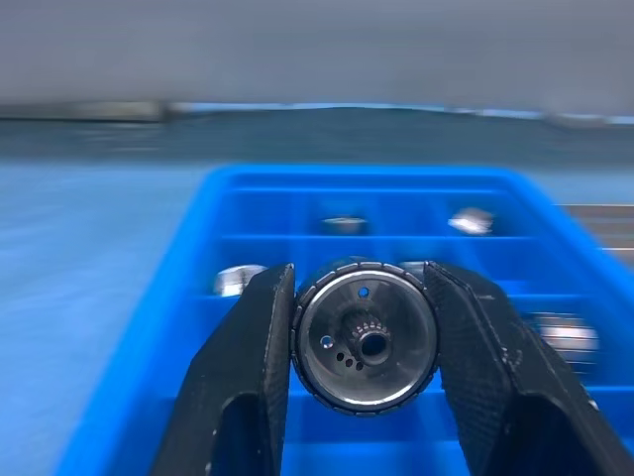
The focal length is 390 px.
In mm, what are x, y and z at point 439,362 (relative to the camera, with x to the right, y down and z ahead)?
(29, 29, 91)

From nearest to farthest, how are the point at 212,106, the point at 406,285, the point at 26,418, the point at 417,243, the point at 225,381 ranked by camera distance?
the point at 225,381
the point at 406,285
the point at 26,418
the point at 417,243
the point at 212,106

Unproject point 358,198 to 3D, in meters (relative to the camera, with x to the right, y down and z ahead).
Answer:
(0.031, -0.030, 0.281)

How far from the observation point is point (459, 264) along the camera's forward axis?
0.247m

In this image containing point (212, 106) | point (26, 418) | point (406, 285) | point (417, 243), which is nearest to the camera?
point (406, 285)

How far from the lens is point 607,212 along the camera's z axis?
0.948 ft

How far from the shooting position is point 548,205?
0.265 m

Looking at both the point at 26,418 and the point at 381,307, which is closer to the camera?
the point at 381,307

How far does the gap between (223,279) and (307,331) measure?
138mm

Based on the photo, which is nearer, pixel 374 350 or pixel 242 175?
pixel 374 350

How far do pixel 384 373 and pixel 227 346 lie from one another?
4.4 centimetres

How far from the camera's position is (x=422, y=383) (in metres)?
0.090

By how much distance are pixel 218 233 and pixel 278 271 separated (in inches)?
5.98

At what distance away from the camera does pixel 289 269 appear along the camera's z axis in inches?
3.72

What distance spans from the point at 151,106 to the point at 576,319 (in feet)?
1.999

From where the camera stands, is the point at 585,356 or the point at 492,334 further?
the point at 585,356

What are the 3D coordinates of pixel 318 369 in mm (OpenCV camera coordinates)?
(1, 31, 93)

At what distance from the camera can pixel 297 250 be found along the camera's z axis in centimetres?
24.3

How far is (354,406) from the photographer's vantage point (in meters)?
0.091

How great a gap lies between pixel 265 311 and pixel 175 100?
1.970 feet

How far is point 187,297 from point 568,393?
5.96 inches

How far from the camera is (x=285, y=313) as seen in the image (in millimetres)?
83

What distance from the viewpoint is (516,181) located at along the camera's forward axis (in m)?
0.282
